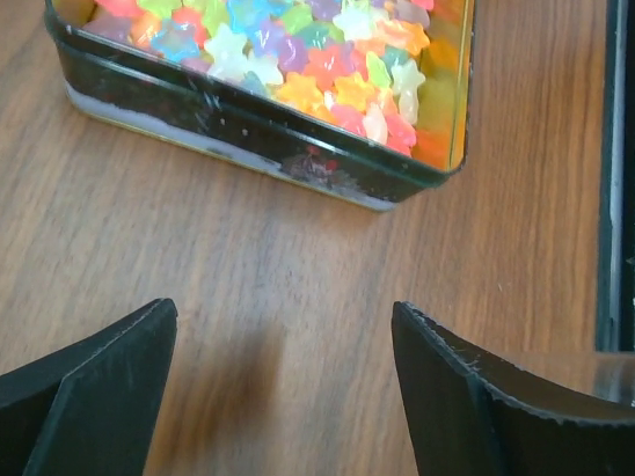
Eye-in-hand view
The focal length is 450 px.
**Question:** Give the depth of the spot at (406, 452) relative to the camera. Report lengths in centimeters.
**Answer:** 21.4 cm

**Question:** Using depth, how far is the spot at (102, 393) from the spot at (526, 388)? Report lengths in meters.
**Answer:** 0.084 m

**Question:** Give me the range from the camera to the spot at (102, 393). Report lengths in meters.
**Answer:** 0.093 m

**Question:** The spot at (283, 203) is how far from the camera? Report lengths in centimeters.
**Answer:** 22.0 cm

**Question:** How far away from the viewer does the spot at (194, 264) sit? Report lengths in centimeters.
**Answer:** 19.7 cm

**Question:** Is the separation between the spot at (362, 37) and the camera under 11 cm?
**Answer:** nope

